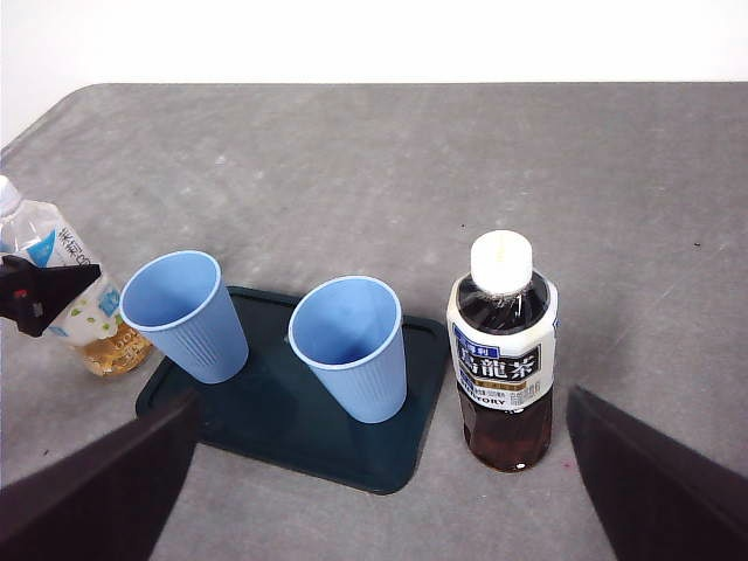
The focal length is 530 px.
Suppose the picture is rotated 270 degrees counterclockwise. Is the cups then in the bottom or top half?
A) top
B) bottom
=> A
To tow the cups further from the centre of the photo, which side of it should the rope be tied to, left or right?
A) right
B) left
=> B
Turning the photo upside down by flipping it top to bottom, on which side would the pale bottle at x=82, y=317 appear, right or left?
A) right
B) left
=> B
